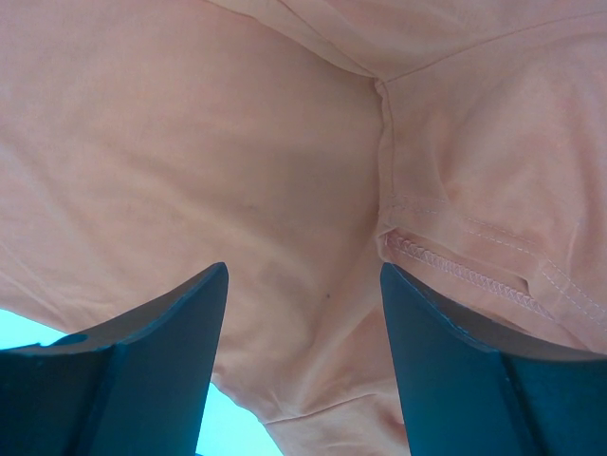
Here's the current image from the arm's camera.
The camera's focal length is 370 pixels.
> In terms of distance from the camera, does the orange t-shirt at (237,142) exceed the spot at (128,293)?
No.
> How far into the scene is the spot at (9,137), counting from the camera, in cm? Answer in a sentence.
Relative to the camera, the spot at (9,137) sits at a depth of 23.3 cm.
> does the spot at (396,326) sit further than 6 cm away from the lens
Yes.
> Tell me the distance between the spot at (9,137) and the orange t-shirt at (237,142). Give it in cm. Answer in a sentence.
The distance from the spot at (9,137) to the orange t-shirt at (237,142) is 15.3 cm.
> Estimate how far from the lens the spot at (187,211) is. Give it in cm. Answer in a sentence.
Looking through the camera, the spot at (187,211) is about 22.1 cm away.
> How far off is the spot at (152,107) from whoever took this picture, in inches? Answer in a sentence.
In camera coordinates, the spot at (152,107) has a depth of 8.3 in.
